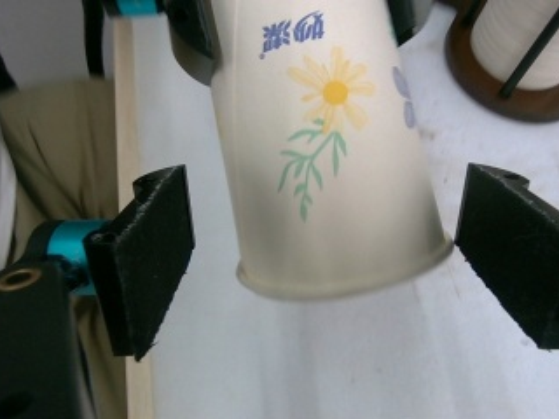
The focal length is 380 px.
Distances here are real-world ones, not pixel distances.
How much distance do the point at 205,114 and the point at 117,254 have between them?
0.620 feet

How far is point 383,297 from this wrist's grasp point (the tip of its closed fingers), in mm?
109

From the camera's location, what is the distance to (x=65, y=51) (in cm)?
109.5

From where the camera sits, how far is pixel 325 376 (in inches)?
7.41

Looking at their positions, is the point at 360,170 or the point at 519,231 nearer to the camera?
the point at 519,231

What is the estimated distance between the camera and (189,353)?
0.192m

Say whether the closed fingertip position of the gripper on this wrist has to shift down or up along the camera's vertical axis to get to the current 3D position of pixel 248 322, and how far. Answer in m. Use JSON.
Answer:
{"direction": "down", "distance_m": 0.052}

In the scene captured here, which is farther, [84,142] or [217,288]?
[84,142]

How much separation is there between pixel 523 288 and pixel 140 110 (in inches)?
9.24

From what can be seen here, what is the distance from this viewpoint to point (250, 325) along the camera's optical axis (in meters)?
0.197

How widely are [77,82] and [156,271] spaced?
0.361m

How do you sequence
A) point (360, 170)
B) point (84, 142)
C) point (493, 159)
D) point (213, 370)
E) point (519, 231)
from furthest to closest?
point (84, 142)
point (493, 159)
point (213, 370)
point (360, 170)
point (519, 231)

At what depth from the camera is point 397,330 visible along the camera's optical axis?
0.197 metres

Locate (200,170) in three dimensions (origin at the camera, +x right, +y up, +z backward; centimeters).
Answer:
(-4.8, 2.4, -23.1)

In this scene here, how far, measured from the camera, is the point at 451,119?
0.247 metres

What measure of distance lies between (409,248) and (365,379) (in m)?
0.115

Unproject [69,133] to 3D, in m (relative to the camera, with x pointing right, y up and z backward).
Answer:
(-0.188, 0.068, -0.345)

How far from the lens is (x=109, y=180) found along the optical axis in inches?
13.56

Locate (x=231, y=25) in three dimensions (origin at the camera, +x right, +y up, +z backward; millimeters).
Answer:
(-13, 49, -102)

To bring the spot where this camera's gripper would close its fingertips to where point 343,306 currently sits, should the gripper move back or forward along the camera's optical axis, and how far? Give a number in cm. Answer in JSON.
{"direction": "forward", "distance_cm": 8.9}

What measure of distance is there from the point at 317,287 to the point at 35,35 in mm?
1352

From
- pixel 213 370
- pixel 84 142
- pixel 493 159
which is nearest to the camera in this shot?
pixel 213 370

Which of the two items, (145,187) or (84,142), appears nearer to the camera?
(145,187)

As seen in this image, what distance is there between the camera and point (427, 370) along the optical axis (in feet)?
0.621

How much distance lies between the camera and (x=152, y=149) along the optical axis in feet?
0.775

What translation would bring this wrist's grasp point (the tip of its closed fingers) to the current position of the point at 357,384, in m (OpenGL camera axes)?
(0.025, -0.081, -0.075)
